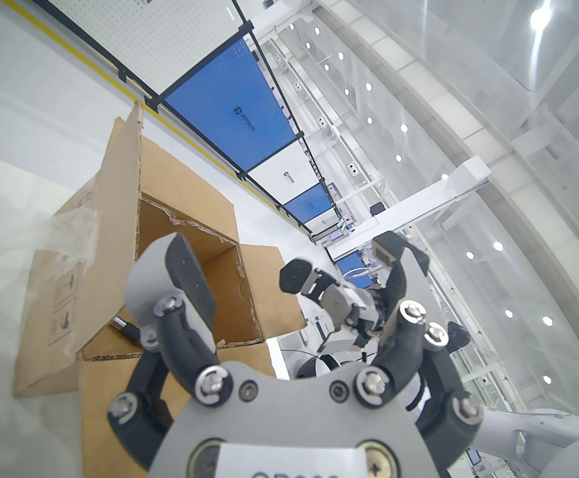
If you stretched a string from the spot at pixel [453, 75] straight to the spot at pixel [232, 123], how long would it be (feet)? Leave out the unit.
Answer: 28
